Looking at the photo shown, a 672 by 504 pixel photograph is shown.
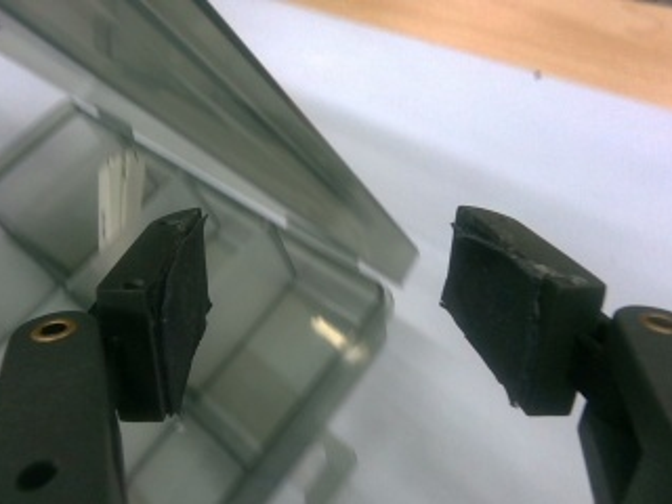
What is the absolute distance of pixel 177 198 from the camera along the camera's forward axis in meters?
0.183

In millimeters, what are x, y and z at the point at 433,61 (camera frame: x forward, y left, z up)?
(248, -51, 101)

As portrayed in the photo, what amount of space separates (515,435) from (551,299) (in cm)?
9.5

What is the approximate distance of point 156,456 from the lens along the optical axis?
162 mm

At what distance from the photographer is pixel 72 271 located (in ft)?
0.684

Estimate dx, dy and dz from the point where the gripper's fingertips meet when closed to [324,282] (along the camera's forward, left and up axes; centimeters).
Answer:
(7.6, 0.4, -0.4)

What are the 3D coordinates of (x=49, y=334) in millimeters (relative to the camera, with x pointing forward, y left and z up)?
(68, 46, -13)

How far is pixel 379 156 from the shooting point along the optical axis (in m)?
0.220

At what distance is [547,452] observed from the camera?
0.485 ft

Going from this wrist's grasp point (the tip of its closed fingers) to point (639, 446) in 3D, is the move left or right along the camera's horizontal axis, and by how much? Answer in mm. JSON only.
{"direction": "right", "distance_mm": 39}

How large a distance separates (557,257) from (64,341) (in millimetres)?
83

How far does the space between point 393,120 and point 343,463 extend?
15.8cm

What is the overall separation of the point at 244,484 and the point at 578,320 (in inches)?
3.61

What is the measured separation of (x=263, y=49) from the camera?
28.2cm

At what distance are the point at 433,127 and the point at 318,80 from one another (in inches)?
2.95

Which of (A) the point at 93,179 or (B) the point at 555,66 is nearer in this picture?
(A) the point at 93,179

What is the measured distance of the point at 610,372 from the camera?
7.1 cm

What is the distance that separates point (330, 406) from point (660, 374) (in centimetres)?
11.6

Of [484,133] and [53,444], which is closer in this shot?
[53,444]

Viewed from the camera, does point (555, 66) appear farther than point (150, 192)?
Yes

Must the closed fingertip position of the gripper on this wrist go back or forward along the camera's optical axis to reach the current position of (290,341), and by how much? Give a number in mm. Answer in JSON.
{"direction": "forward", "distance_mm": 65}

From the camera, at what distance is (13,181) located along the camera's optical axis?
21.1 centimetres

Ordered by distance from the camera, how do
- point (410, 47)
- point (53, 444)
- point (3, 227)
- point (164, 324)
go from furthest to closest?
point (410, 47), point (3, 227), point (164, 324), point (53, 444)

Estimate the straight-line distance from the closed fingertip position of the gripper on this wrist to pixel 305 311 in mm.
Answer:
73

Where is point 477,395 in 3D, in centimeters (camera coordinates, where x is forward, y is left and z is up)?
(16.0, -4.8, -4.9)

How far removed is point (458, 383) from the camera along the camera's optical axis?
163 millimetres

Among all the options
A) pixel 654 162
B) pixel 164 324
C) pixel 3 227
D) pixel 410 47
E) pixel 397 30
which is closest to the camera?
pixel 164 324
